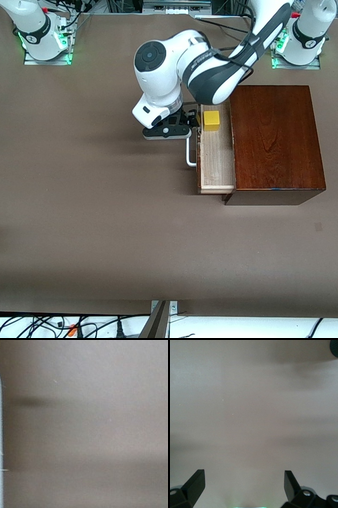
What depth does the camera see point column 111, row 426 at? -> Around 33.7 cm
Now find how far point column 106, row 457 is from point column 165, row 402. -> Around 7.9 cm
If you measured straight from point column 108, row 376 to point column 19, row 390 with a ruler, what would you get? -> Around 9.3 cm
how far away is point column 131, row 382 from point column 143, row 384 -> Around 1.1 cm
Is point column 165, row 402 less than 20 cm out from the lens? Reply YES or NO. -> NO
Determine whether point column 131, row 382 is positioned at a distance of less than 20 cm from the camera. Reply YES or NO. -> NO
